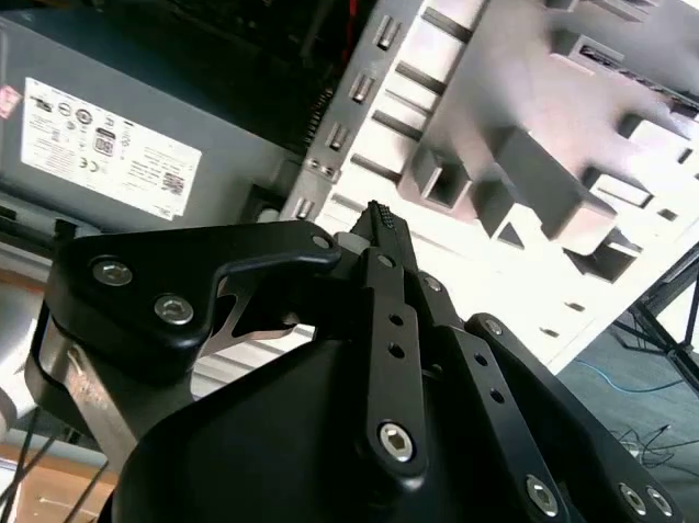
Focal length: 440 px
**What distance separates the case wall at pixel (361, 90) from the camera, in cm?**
17.1

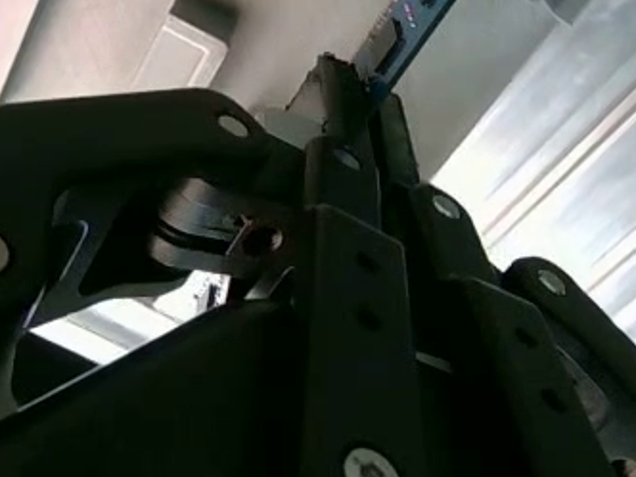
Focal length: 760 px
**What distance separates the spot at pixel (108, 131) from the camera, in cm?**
10.2

